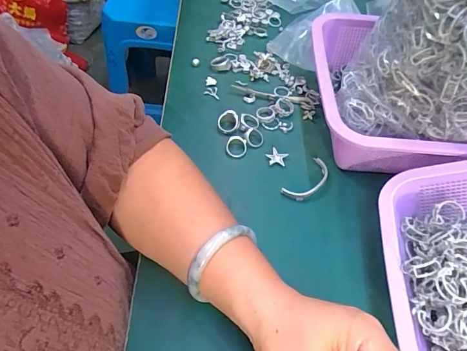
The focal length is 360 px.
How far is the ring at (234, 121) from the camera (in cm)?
42.9
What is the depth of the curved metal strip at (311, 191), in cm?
39.0
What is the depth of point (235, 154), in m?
0.41
